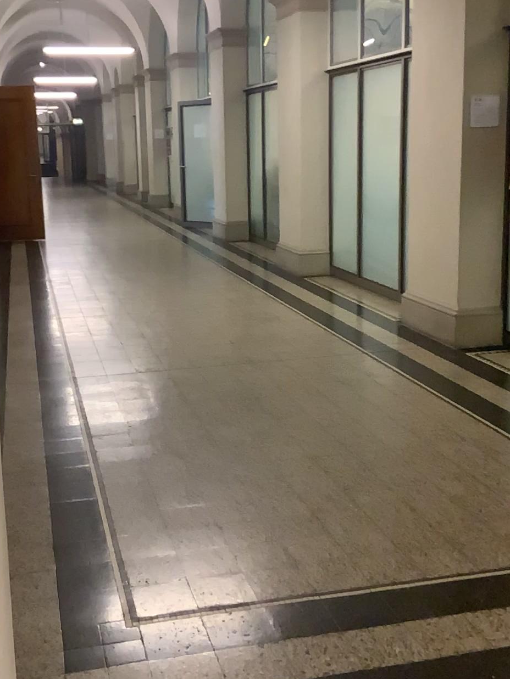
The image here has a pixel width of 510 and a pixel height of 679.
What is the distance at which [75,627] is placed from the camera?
2754mm

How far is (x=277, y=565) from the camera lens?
10.4 ft

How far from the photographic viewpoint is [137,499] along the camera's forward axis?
3715 millimetres

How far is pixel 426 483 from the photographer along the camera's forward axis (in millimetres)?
3895

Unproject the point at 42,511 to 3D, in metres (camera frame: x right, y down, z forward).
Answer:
(-0.87, 0.71, 3.60)

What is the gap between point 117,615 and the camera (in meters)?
2.83

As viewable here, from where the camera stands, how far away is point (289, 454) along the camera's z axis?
4.24 meters

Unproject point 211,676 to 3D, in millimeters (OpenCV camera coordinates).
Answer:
(-123, 949, 2533)

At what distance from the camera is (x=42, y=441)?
4.38 m

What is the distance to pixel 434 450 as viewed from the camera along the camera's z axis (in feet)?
14.0

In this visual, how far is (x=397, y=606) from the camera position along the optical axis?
114 inches
